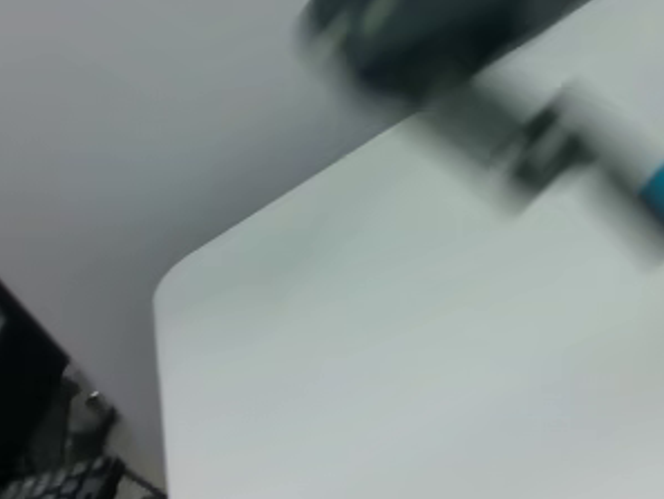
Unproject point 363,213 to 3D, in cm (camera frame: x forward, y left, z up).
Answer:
(75.0, -1.7, 2.0)

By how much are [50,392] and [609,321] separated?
57.6 centimetres

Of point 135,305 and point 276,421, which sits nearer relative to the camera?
point 276,421

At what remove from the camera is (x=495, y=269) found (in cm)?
63.6

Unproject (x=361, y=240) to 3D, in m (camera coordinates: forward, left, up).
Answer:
(0.727, -0.016, 0.005)

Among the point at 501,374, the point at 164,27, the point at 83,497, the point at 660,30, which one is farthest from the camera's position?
the point at 83,497

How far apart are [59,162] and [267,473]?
0.337 metres

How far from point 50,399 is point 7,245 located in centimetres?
16.7

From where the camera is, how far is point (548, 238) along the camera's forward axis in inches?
24.81

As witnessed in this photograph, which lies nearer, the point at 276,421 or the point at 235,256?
the point at 276,421

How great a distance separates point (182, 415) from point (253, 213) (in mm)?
244

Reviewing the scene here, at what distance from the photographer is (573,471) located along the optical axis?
1.670 feet

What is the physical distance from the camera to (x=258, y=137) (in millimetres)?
883

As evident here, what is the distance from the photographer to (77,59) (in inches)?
33.24

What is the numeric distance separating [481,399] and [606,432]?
0.070m

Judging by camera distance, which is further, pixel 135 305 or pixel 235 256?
pixel 135 305

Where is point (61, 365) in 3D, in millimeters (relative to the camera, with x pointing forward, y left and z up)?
(1045, 207, -89)

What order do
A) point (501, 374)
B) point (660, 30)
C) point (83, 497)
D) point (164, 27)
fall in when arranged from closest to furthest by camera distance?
point (501, 374) < point (660, 30) < point (164, 27) < point (83, 497)

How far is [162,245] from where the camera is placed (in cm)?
91.7

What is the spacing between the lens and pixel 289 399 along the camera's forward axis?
652 mm

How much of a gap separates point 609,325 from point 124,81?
0.408m

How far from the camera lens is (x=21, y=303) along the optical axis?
930 millimetres

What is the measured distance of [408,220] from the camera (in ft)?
2.350
